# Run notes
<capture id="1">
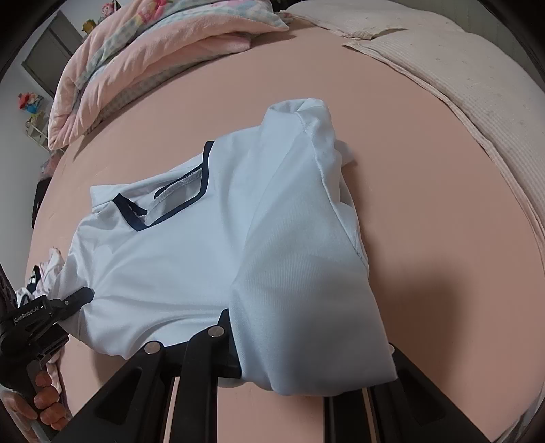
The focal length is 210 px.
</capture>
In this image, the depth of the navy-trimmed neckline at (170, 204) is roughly 7.2 in.
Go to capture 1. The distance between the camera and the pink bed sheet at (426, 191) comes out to 5.7 in.
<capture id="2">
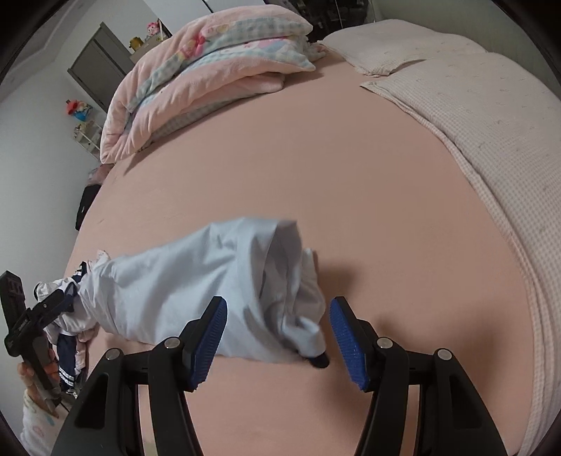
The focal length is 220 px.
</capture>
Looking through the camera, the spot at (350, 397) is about 5.7 in away.
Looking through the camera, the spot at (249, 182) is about 13.2 in away.
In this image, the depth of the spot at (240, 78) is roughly 18.4 in.
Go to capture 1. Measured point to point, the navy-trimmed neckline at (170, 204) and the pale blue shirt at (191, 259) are 2.7 in apart.
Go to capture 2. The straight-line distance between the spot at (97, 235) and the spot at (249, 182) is 28.4 in.
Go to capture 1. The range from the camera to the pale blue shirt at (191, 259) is 5.8 in.
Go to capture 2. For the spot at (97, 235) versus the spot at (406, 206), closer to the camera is the spot at (406, 206).
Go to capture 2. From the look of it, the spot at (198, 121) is 25.2 in from the camera.
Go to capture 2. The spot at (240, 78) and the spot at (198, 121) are 9.8 in apart.
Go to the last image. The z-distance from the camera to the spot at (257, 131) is 16.2 in.
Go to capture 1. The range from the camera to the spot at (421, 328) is 4.3 in.
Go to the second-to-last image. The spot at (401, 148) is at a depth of 6.5 in.
